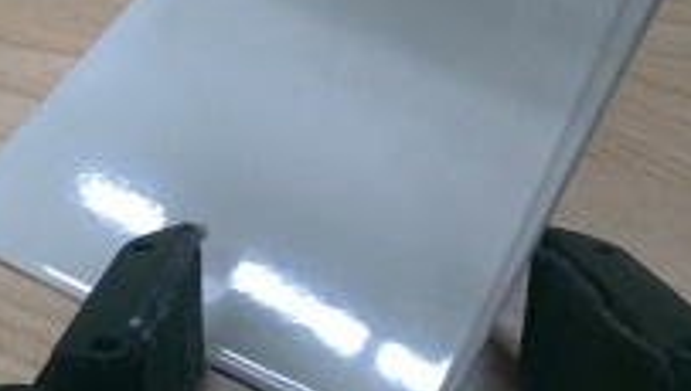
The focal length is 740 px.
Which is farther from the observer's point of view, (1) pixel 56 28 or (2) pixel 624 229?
(1) pixel 56 28

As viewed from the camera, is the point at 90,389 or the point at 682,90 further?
the point at 682,90

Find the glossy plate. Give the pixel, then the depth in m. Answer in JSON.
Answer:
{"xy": [352, 110], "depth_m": 0.135}

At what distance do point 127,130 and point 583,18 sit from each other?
0.297 ft

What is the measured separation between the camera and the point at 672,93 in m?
0.14

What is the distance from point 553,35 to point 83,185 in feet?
0.30

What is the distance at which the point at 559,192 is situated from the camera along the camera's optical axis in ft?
0.42

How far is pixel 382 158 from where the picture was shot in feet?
0.42

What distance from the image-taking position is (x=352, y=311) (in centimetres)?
11.2

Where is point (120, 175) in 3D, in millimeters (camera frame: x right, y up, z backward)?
(-38, 3, -125)

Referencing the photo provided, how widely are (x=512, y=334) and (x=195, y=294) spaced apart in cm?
5.1

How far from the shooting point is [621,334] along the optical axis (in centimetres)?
7.3

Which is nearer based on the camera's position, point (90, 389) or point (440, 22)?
point (90, 389)

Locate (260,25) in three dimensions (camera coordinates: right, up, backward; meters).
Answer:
(-0.017, 0.033, -0.146)

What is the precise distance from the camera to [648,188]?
129 mm

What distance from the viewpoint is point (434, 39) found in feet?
0.48

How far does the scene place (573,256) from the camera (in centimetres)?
8.7
